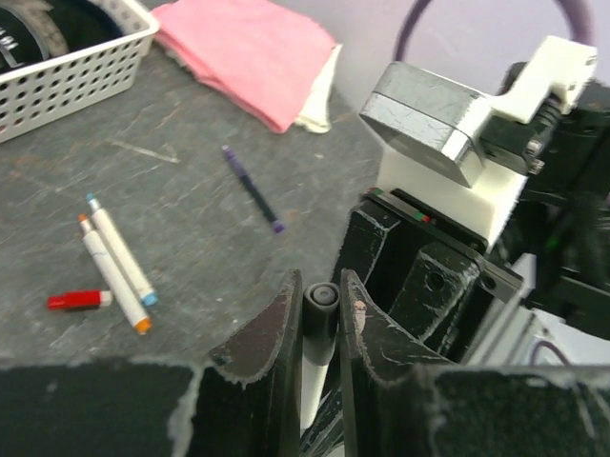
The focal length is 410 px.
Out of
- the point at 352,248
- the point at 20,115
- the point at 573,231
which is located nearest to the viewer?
the point at 352,248

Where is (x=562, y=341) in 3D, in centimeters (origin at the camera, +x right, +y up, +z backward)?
(39.2, -17.2, -59.9)

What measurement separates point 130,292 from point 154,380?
320 mm

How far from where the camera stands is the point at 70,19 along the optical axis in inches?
13.70

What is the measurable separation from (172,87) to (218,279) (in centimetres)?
23.2

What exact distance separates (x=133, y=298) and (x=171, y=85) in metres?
0.254

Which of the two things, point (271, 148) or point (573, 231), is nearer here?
point (573, 231)

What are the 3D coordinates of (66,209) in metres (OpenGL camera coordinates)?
(-0.190, 0.015, -0.338)

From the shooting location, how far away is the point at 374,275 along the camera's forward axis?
177 millimetres

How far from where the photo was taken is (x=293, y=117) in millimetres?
524

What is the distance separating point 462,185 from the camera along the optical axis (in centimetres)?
15.7

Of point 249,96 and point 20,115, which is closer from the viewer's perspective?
point 20,115

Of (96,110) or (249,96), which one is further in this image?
(249,96)

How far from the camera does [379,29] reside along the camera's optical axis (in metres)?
0.649

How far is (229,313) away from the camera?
1.191 feet

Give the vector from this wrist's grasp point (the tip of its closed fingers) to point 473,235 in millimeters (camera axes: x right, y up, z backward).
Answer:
(59, 16, -9)

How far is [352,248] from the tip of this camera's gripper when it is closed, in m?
0.036

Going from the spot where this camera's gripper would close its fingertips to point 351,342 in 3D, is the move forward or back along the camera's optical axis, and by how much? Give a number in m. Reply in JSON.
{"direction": "back", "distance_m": 0.064}

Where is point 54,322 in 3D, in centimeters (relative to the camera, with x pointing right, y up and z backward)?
(-17.4, -6.6, -29.5)

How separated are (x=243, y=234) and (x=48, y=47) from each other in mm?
216

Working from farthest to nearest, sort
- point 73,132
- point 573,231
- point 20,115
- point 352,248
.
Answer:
1. point 73,132
2. point 20,115
3. point 573,231
4. point 352,248

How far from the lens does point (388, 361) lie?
0.235 ft

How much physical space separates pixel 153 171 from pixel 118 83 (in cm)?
9.9

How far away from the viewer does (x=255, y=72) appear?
51.3cm

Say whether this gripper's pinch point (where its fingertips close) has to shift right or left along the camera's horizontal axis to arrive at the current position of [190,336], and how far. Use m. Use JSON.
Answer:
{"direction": "left", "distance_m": 0.099}

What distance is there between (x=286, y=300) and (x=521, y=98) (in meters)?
0.095

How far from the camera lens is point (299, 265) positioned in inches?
16.87
